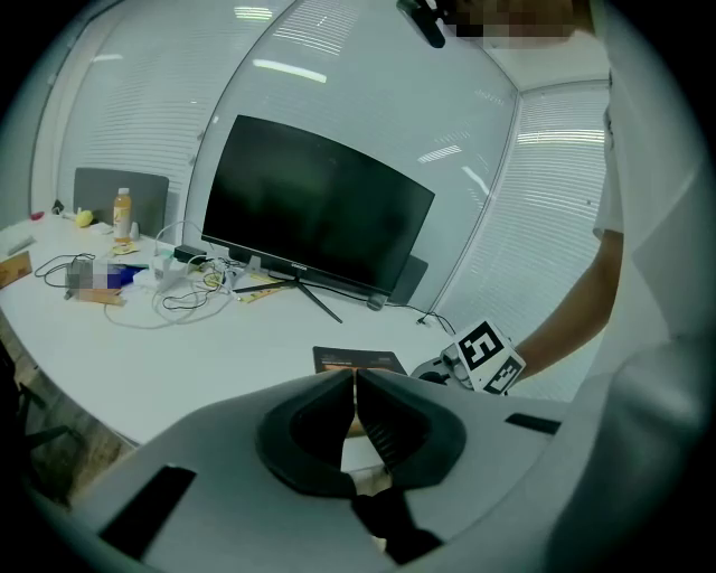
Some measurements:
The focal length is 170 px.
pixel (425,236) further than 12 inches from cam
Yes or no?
Yes
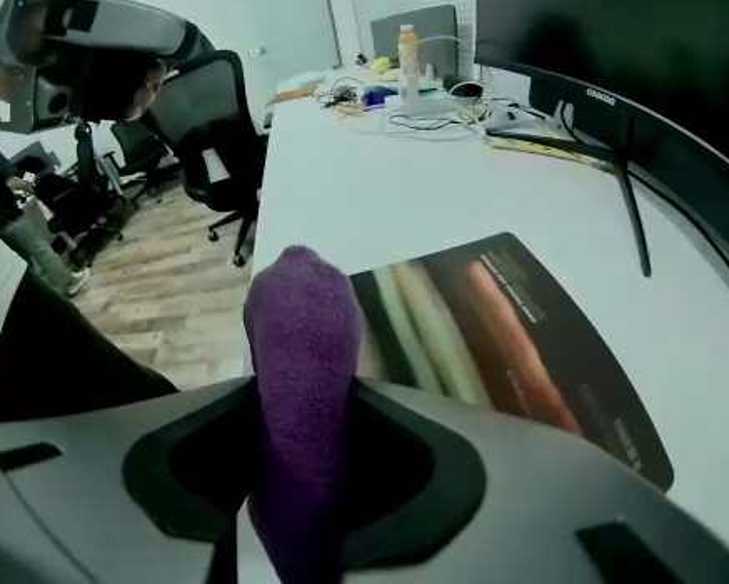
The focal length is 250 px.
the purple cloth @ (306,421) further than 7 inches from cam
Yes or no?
No
